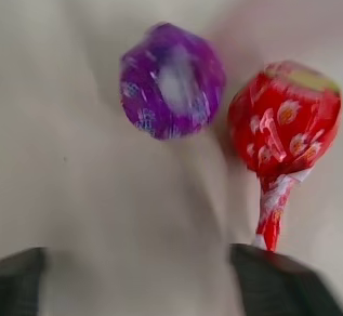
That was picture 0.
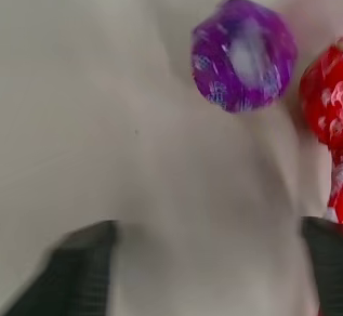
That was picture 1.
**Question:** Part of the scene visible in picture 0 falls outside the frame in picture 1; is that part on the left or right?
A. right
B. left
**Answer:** A

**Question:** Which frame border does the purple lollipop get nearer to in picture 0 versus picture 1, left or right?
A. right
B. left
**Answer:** B

